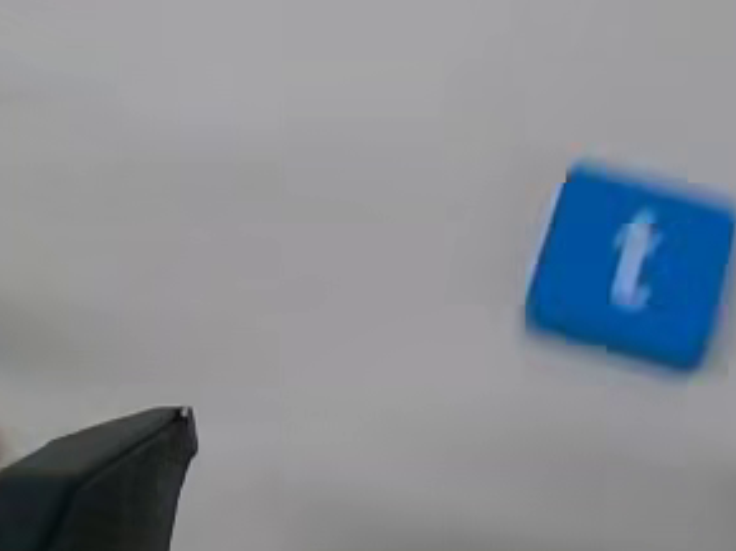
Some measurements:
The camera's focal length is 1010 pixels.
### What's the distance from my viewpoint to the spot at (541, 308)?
0.178 meters.

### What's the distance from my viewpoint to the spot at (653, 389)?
0.175 meters.

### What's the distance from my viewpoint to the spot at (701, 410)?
0.172 meters.

